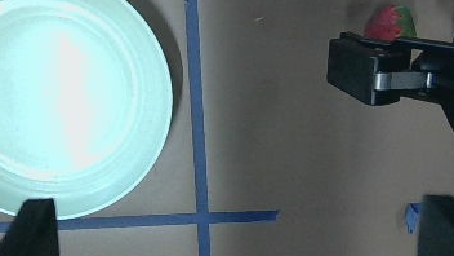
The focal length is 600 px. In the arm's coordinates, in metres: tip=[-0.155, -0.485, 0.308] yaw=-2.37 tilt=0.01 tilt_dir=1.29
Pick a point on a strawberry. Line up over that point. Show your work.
Strawberry: pixel (394, 22)
Where the gripper would land: (221, 32)
Offset right in the picture ≈ 0.121 m
Offset up in the picture ≈ 0.010 m
Picture right, in the arm's axes = (cos(yaw), sin(yaw)) = (cos(-2.37), sin(-2.37)) = (-0.717, -0.697)
Picture up, in the arm's axes = (-sin(yaw), cos(yaw)) = (0.697, -0.717)
Move = offset right × picture right + offset up × picture up = 0.121 × (-0.717, -0.697) + 0.010 × (0.697, -0.717) = (-0.080, -0.092) m
Target = tip + move = (-0.155, -0.485) + (-0.080, -0.092) = (-0.235, -0.577) m
Distance to move = √((-0.080)² + (-0.092)²) = 0.122 m
Lined up already (within 0.02 m)? 0.122 ≥ 0.02, so no
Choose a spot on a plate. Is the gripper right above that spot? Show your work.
Plate: pixel (41, 82)
Where the gripper would land: (221, 32)
Offset right in the picture ≈ -0.137 m
Offset up in the picture ≈ -0.037 m
Picture right, in the arm's axes = (cos(yaw), sin(yaw)) = (cos(-2.37), sin(-2.37)) = (-0.717, -0.697)
Picture up, in the arm's axes = (-sin(yaw), cos(yaw)) = (0.697, -0.717)
Move = offset right × picture right + offset up × picture up = -0.137 × (-0.717, -0.697) + (-0.037) × (0.697, -0.717) = (0.072, 0.122) m
Target = tip + move = (-0.155, -0.485) + (0.072, 0.122) = (-0.083, -0.363) m
Distance to move = √(0.072² + 0.122²) = 0.142 m
Lined up (within 0.02 m)? 0.142 ≥ 0.02, so no
